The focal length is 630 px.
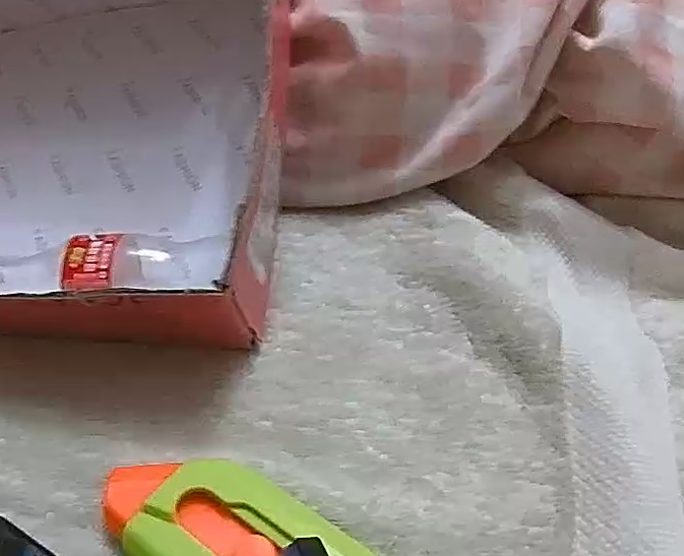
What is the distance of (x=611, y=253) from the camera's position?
26.2 centimetres

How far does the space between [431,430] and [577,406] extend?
0.05 m

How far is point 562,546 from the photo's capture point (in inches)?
6.13

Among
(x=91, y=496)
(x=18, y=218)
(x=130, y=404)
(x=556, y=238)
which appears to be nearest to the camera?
(x=91, y=496)

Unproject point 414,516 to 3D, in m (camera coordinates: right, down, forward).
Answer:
(0.022, 0.064, 0.164)

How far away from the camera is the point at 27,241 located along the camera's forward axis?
22.8cm

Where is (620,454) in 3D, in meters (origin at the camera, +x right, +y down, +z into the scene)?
(0.090, 0.049, 0.176)

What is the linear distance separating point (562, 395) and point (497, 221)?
9.6 centimetres

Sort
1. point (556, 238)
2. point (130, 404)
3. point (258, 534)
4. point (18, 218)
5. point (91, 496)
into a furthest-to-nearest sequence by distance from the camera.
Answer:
point (556, 238), point (18, 218), point (130, 404), point (91, 496), point (258, 534)

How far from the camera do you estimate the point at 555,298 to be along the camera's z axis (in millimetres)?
230

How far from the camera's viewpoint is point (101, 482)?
16.5 centimetres

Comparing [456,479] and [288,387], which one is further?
[288,387]

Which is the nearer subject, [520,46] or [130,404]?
[130,404]

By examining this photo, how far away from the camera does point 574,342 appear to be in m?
0.21

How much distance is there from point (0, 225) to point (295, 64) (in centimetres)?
14.2

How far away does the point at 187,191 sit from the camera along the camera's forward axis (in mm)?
234

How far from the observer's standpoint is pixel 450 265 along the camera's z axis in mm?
239

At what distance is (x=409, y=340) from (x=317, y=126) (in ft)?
0.33

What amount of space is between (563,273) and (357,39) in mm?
126

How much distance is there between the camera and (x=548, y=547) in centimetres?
15.6

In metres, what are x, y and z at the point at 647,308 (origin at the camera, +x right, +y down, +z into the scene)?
(0.131, 0.007, 0.243)

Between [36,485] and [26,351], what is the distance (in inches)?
2.40

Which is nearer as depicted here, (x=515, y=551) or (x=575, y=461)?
(x=515, y=551)
